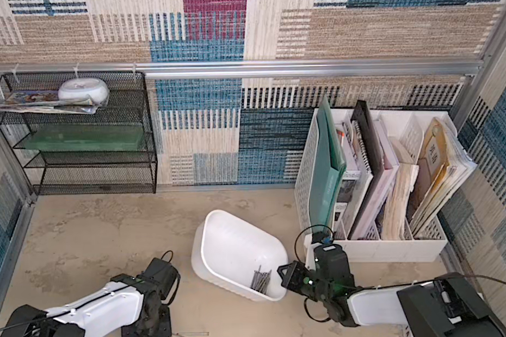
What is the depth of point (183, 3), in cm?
85.4
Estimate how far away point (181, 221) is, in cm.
115.2
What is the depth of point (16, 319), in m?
0.496
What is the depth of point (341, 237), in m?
1.018
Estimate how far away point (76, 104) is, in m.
0.812
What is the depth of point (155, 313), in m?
0.733
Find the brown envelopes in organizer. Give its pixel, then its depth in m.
(445, 166), 0.907 m
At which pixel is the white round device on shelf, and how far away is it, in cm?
(92, 89), 90.4 cm
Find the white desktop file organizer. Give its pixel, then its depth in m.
(373, 186), 0.869 m
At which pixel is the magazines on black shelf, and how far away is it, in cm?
(85, 97), 80.7 cm
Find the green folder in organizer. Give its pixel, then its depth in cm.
(328, 163), 84.0 cm
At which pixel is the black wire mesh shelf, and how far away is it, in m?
(71, 133), 1.089 m
